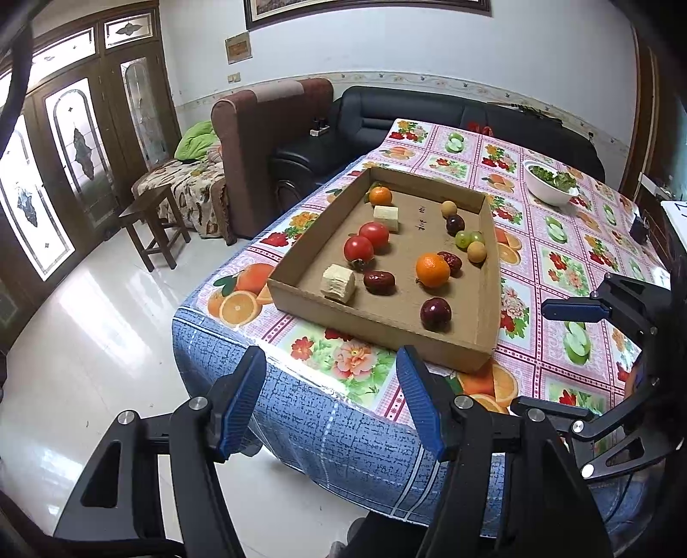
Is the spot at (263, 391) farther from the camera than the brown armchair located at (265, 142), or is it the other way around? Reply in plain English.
The farther one is the brown armchair located at (265, 142).
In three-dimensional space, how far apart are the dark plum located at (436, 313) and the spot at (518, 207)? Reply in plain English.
Just about 35.1 cm.
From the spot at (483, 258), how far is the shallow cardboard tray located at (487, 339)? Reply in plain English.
Looks like 12.6 cm.
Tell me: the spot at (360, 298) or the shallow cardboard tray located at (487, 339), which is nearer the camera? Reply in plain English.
The shallow cardboard tray located at (487, 339) is closer to the camera.
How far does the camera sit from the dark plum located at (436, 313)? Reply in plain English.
The depth is 21.6 cm.
